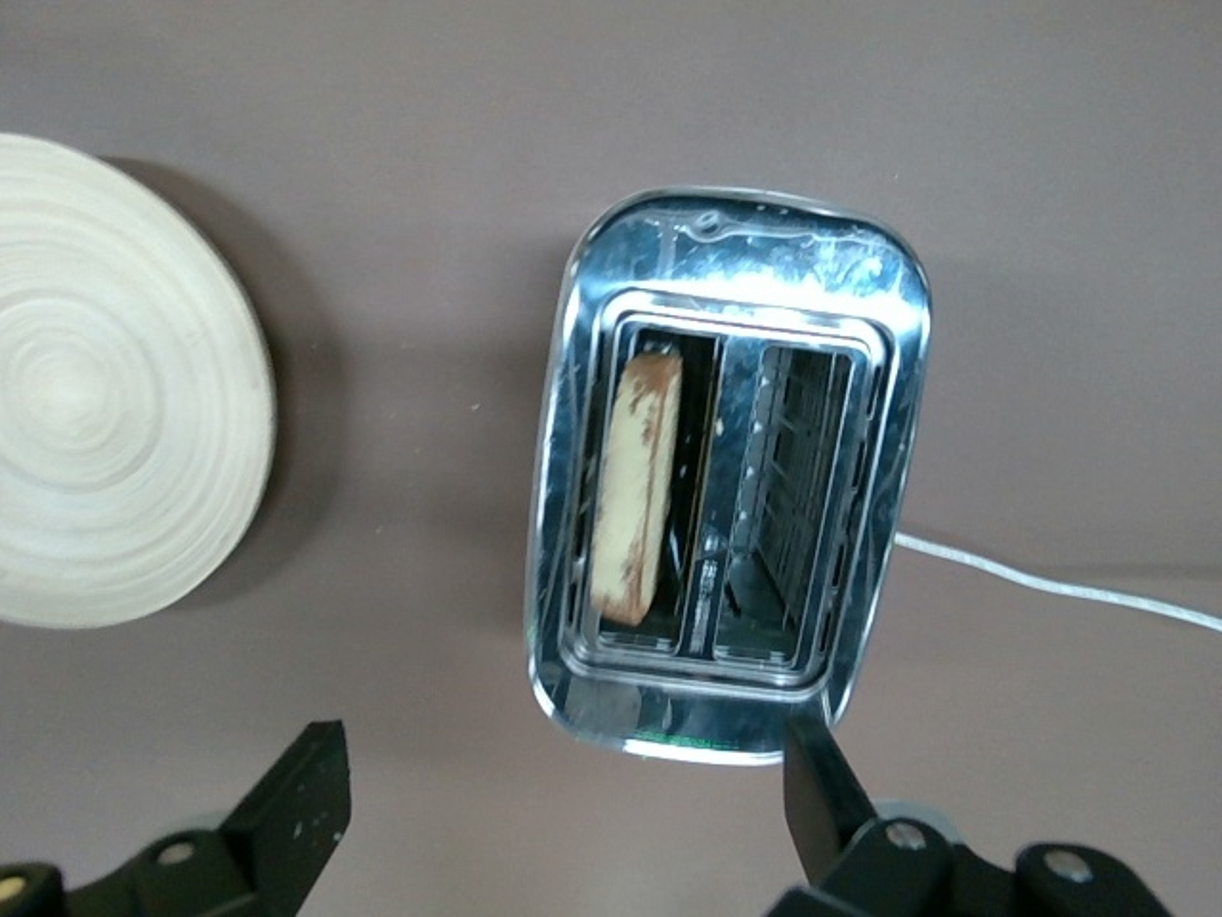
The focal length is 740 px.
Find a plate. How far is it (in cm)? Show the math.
Pixel: (138, 392)
Endpoints: (137, 184), (137, 618)
Apparent size = 618 − 184 = 434 px
True size ≈ 27.1 cm
Depth = focal length × true size / apparent size = 740 × 27.1 / 434 = 46.2 cm
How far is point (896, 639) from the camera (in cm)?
51.5
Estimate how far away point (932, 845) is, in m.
0.102
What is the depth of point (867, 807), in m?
0.115
